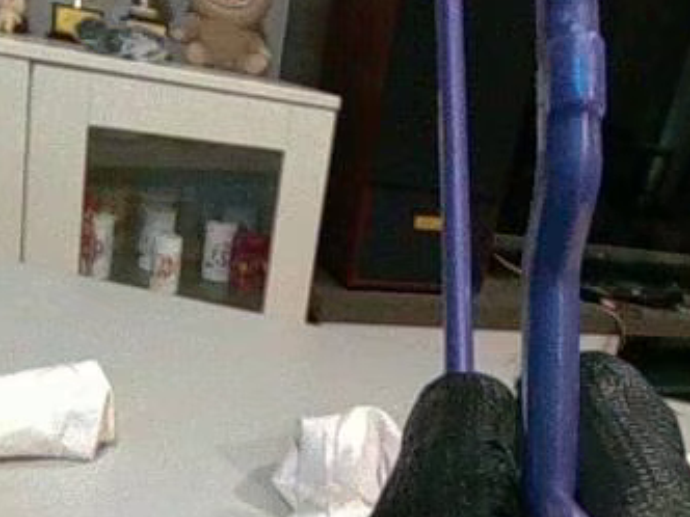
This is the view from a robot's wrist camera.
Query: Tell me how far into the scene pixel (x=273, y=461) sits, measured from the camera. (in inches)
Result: 20 inches
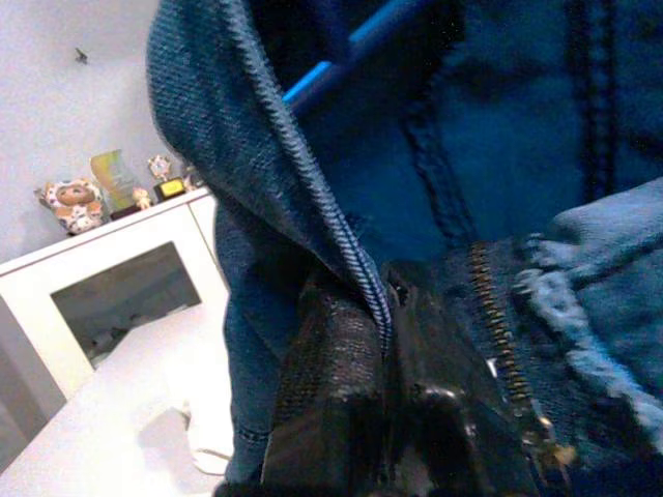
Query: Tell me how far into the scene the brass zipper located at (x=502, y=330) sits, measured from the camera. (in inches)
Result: 5 inches
